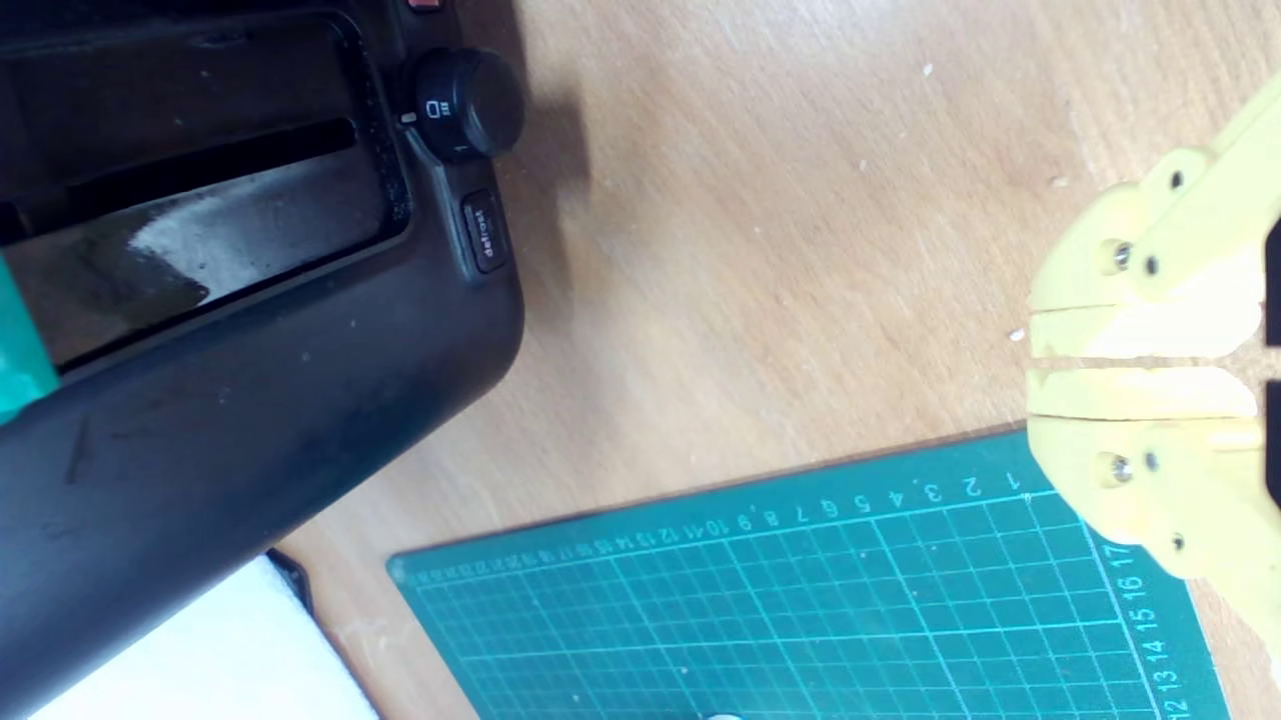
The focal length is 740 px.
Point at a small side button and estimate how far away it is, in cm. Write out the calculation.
Location: (482, 213)
Endpoints: (477, 192), (494, 269)
Size in the image = sqrt((494 - 477)^2 + (269 - 192)^2) = 79 px
Actual size: about 2.9 cm
Depth = focal length * actual size / size in the image = 740 * 2.9 / 79 = 27.2 cm
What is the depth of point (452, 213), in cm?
27.2
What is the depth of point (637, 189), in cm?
30.7
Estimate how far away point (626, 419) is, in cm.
36.2
